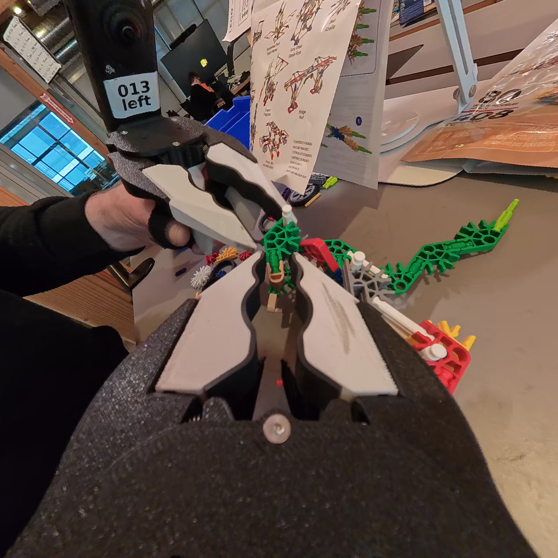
(1) How much further away from here is point column 190, row 34 than point column 554, row 340 in cm? Just the number.
Solution: 417.7
(2) point column 17, row 187 or point column 150, row 97 nearer to camera
Solution: point column 150, row 97
(3) how far away is point column 299, row 306 from the camera in this shot
I need it in cm. Just the number.
Solution: 10.9
